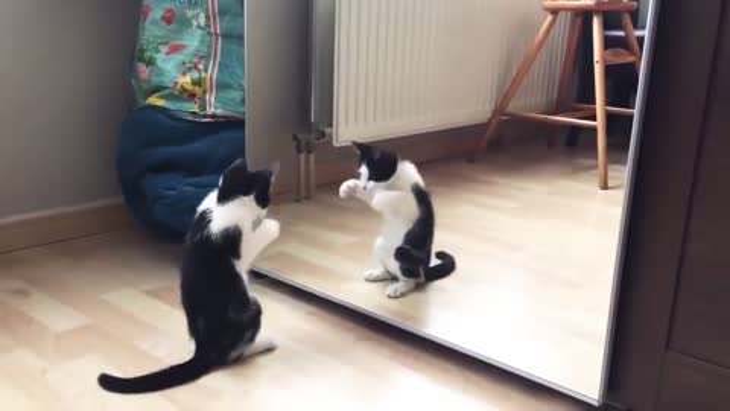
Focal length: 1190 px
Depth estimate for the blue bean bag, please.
Estimated at 2.20 m.

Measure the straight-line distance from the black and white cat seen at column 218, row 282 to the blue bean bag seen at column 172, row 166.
~0.45 m

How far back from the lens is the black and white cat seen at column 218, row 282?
1.81 m or so.

